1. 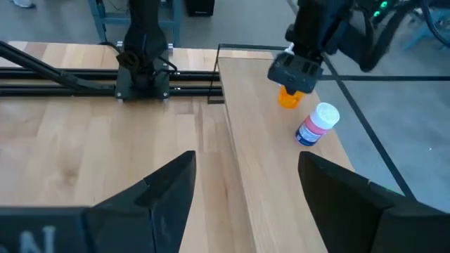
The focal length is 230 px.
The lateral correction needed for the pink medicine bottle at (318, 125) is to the right.
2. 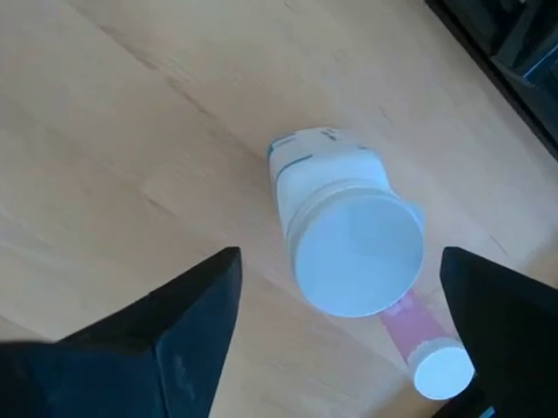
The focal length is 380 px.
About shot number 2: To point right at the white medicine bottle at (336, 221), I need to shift 0.001 m left and 0.016 m up.
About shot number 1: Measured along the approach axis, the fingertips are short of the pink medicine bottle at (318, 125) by 0.225 m.
